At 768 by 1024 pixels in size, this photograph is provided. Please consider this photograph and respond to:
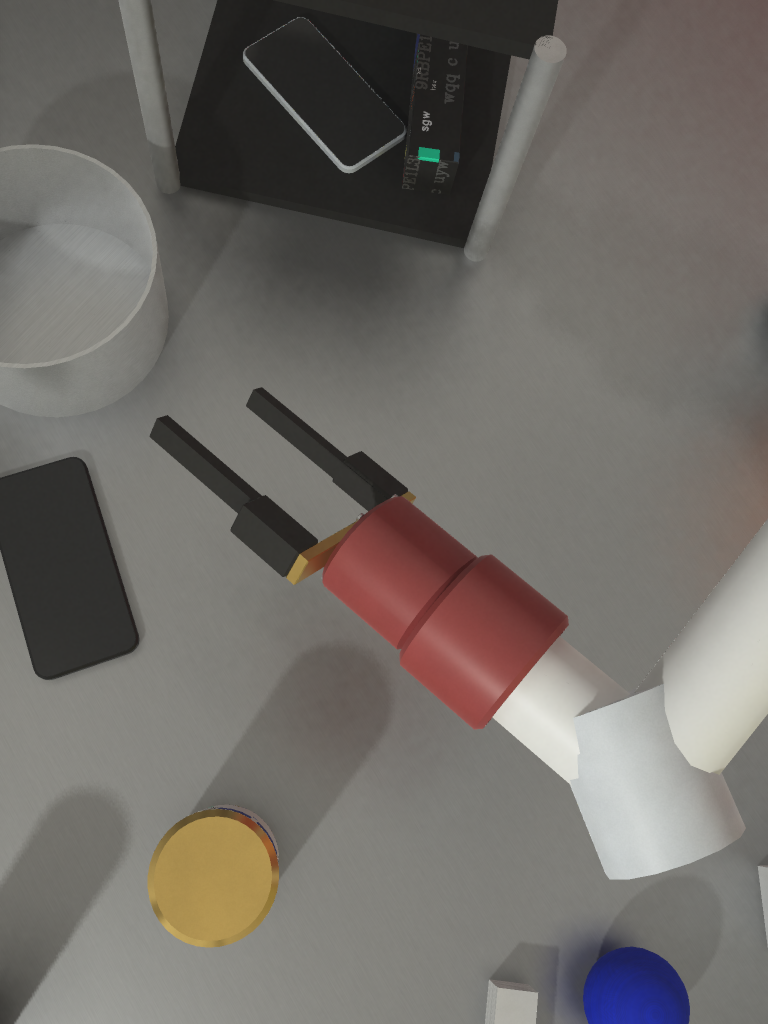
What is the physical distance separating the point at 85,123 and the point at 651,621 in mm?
605

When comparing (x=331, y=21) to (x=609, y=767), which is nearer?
(x=609, y=767)

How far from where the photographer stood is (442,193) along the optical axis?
2.588 feet

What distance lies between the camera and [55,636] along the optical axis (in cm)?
66.6

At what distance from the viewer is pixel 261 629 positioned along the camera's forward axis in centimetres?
69.0

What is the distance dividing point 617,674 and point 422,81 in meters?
0.490

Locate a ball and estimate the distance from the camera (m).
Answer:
[634, 990], 0.593 m

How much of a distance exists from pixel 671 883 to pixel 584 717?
0.315m

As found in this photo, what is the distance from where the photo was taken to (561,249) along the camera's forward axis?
802mm

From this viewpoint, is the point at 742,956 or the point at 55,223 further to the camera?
the point at 55,223

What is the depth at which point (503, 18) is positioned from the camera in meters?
0.576

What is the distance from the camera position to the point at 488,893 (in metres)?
0.658

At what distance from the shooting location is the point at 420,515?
0.482 m

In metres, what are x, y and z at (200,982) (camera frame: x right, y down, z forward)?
(-0.120, 0.307, 0.625)

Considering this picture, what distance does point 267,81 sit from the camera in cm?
79.2

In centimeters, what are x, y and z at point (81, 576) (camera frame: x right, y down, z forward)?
(-21.5, 4.6, 67.9)

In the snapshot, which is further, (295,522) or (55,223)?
(55,223)

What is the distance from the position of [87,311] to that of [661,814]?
555 mm
